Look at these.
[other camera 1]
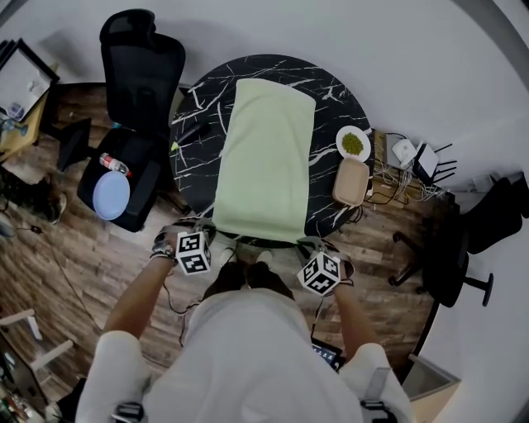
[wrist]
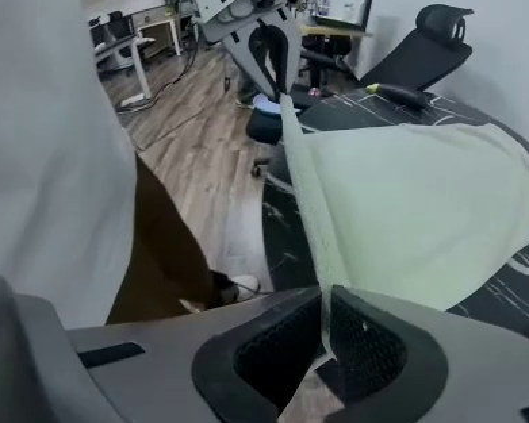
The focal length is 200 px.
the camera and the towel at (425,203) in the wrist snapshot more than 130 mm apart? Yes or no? Yes
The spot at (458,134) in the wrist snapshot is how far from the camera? I'd estimate 278 mm.
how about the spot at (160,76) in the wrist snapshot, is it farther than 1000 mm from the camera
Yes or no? Yes
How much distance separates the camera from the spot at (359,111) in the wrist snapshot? Roughly 370 mm from the viewpoint.
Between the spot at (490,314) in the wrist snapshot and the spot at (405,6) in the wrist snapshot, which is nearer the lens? the spot at (490,314) in the wrist snapshot
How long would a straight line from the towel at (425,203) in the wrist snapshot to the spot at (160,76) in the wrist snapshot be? I get 3570 mm.
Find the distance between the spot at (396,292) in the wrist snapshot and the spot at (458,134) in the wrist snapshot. 375 mm
